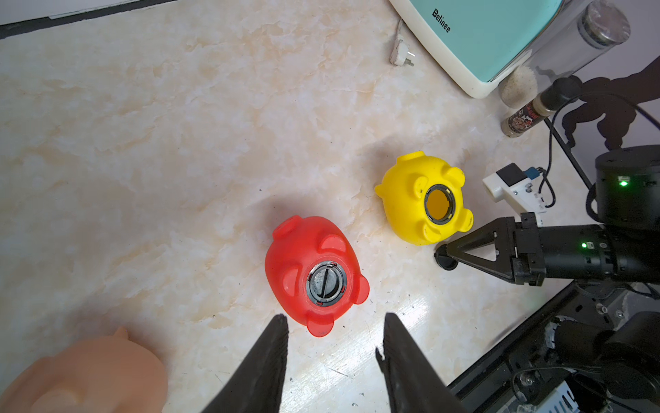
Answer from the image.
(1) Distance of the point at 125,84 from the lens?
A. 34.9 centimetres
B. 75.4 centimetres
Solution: A
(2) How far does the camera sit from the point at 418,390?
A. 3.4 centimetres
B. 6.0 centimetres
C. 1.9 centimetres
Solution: B
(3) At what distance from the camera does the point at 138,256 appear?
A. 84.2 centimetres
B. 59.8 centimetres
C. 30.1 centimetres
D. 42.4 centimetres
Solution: C
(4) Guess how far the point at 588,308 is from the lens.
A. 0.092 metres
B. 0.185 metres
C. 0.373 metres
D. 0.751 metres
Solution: C
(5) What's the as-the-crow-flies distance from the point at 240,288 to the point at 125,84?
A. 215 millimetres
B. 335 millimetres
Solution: B
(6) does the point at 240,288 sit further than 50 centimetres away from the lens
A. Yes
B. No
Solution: B
